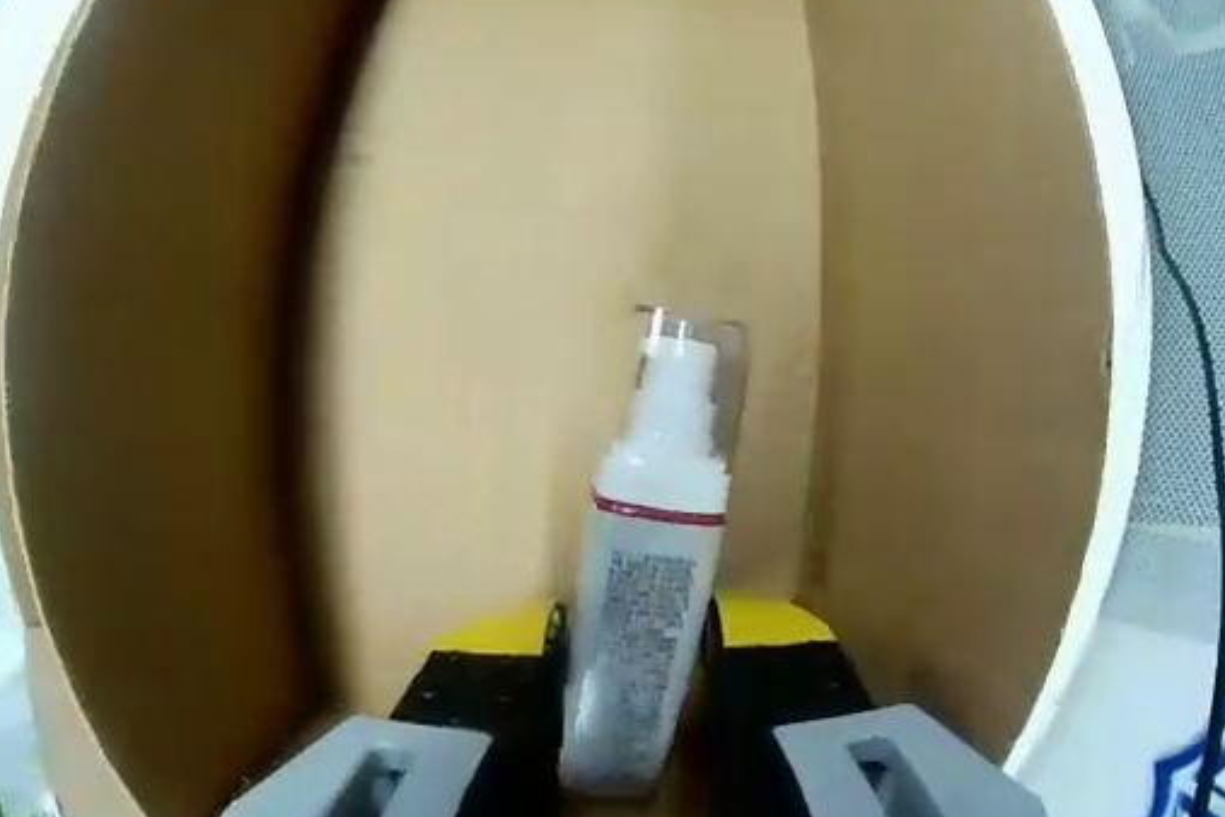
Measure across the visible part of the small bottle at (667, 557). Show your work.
Real span ~ 2.7 cm
Opposite edges: (586, 544), (717, 566)
Apparent span = sqrt((717 - 586)**2 + (566 - 544)**2) = 133 px
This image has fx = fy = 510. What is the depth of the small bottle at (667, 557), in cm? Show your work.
Depth = focal length * real span / apparent span = 510 * 2.7 / 133 = 10.4 cm
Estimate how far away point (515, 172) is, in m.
0.12
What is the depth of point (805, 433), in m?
0.13
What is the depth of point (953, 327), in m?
0.07
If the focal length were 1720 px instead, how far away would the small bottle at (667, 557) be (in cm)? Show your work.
Depth = focal length * real span / apparent span = 1720 * 2.7 / 133 = 34.9 cm
